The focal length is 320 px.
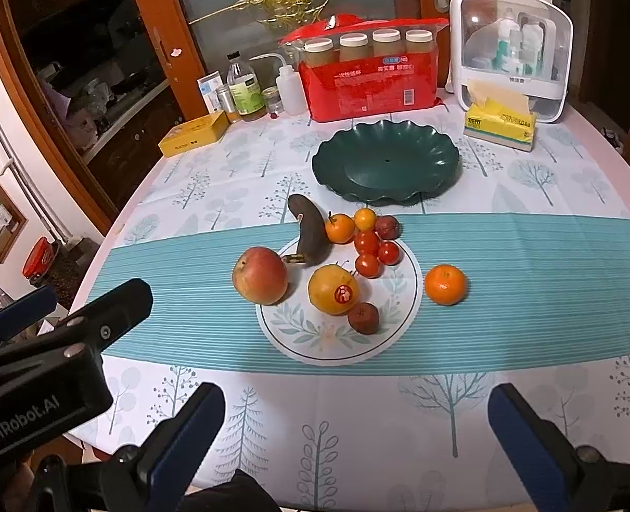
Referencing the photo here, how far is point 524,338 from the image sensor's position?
27.9 centimetres

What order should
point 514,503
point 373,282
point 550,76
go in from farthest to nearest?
point 550,76, point 373,282, point 514,503

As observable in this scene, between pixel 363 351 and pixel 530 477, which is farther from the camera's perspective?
pixel 363 351

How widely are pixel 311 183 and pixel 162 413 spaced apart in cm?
41.8

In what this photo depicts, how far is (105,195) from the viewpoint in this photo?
1270 millimetres

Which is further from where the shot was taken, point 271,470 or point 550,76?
point 550,76

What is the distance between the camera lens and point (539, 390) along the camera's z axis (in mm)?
239

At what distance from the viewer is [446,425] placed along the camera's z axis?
249 mm

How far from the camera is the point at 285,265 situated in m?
0.387

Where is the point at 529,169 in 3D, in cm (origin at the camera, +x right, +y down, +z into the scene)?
(36.3, -16.3, 44.6)

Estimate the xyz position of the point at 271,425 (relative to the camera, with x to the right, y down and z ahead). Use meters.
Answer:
(-0.049, 0.172, 0.292)

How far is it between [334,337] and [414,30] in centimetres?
60.8

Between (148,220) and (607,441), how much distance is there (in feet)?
2.698

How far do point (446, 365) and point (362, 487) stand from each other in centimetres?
14.9

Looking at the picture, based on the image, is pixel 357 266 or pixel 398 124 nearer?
pixel 357 266

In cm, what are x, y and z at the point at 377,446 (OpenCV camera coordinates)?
(5.5, 17.7, 25.4)

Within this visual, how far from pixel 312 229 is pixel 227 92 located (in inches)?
23.08

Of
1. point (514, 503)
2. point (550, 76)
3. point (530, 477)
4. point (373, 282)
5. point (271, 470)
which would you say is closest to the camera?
point (530, 477)

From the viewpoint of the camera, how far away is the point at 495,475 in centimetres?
20.3

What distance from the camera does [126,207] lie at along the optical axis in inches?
27.15

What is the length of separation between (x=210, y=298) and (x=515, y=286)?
39.5 cm

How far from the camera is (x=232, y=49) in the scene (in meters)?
0.741

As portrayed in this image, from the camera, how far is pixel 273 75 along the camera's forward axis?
2.491 feet
